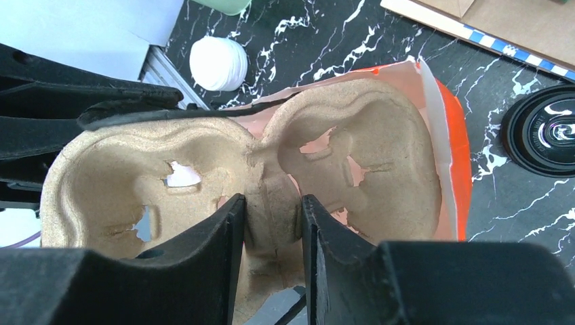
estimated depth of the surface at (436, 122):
15 cm.
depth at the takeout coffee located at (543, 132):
28 cm.
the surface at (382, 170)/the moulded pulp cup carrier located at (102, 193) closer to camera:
The moulded pulp cup carrier located at (102, 193).
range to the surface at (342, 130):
17 cm.
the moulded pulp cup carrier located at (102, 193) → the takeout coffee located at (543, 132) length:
36 cm.
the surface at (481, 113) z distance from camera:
34 cm.
